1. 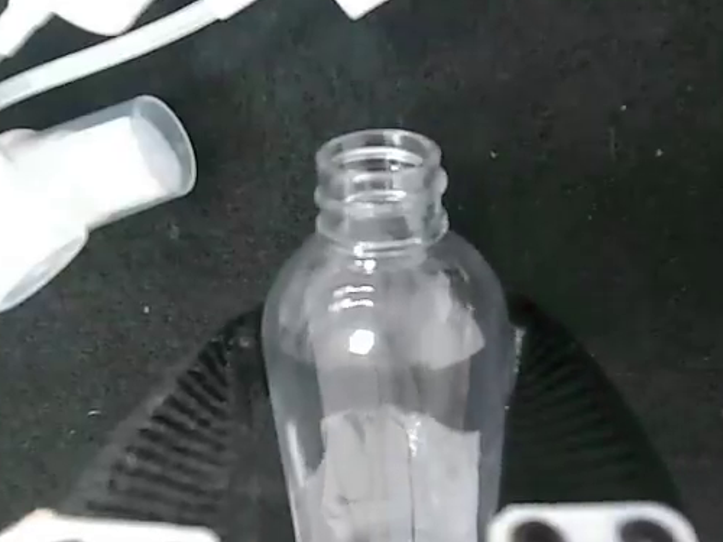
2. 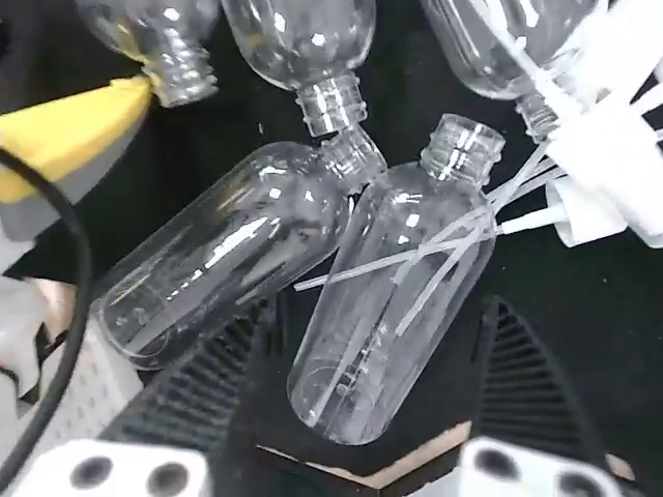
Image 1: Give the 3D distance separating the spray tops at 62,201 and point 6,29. 2.7 cm
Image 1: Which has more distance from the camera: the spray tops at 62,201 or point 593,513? the spray tops at 62,201
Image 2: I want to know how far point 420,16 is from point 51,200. 12.1 cm
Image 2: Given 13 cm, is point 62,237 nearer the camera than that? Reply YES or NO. NO
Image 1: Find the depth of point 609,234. 11.9 cm
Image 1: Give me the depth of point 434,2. 10.1 cm
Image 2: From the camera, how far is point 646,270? 16.2 cm
